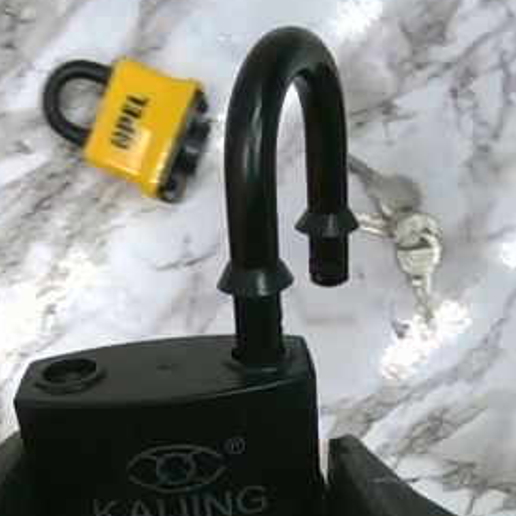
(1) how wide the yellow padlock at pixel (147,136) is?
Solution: 43 mm
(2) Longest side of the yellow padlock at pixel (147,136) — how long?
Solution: 70 mm
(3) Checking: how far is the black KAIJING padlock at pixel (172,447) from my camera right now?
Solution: 125 mm
